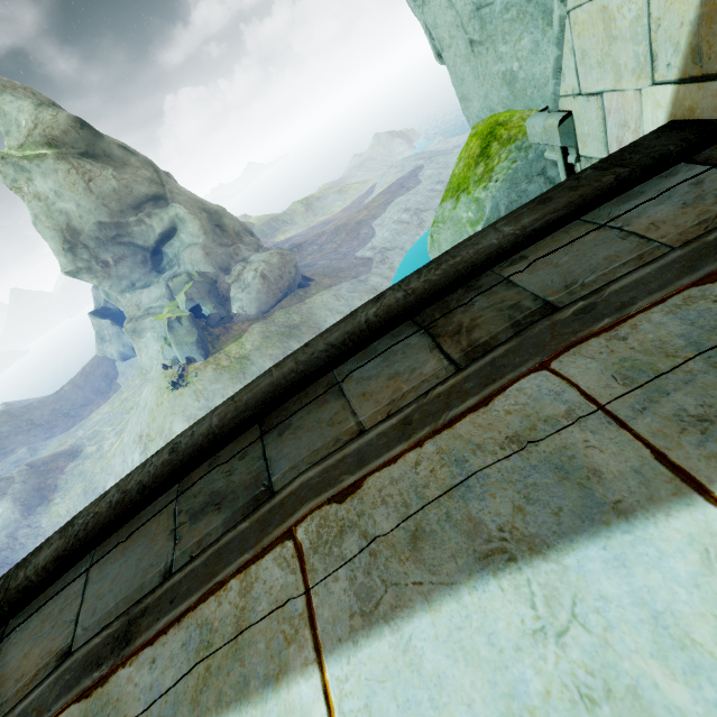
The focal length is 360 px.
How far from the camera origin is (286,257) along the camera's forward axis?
3578 cm

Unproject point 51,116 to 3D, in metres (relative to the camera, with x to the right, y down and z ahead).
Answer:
(-27.03, -21.33, 31.47)

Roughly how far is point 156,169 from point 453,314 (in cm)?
4399

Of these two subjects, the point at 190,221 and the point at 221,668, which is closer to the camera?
the point at 221,668

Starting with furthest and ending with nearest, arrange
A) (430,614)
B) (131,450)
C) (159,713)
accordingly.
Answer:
(131,450) > (159,713) > (430,614)

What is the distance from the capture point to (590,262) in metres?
1.41

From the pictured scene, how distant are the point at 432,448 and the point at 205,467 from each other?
45.8 inches

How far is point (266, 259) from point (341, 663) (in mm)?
36897

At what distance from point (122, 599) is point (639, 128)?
3.28 m

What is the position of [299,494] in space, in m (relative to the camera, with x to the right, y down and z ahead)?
(-0.21, 0.49, 1.30)

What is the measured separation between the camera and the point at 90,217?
32.9 m

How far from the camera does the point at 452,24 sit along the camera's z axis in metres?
3.57

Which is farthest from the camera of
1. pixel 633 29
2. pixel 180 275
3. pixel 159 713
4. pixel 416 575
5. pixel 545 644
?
pixel 180 275

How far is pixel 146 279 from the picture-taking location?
117 ft

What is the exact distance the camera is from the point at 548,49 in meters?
2.95

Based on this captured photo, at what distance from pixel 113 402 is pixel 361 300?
124 feet

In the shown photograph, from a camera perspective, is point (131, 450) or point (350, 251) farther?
point (350, 251)

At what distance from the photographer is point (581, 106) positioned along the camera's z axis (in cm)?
226

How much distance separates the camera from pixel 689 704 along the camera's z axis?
560mm

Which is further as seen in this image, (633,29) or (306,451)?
(633,29)

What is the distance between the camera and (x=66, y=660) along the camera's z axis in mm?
1283

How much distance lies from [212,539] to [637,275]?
5.90ft

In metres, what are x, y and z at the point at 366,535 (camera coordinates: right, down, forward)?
(0.02, 0.51, 1.04)
